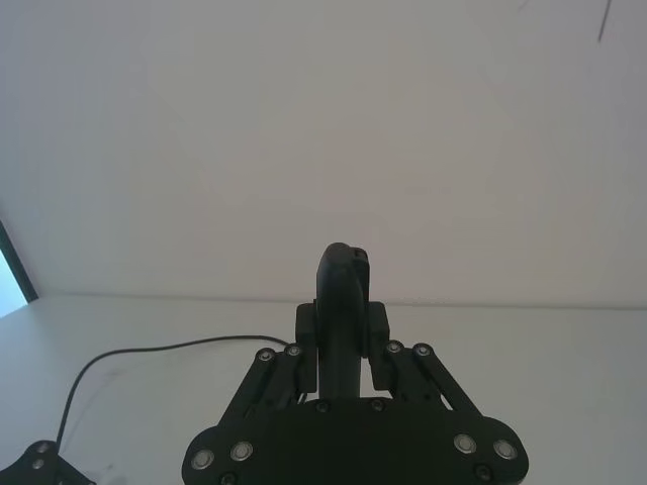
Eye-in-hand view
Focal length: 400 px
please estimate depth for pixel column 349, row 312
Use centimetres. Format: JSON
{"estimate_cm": 15.2}
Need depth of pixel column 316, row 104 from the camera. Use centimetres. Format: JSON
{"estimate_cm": 53.6}
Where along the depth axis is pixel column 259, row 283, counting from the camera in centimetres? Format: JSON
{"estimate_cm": 70.3}
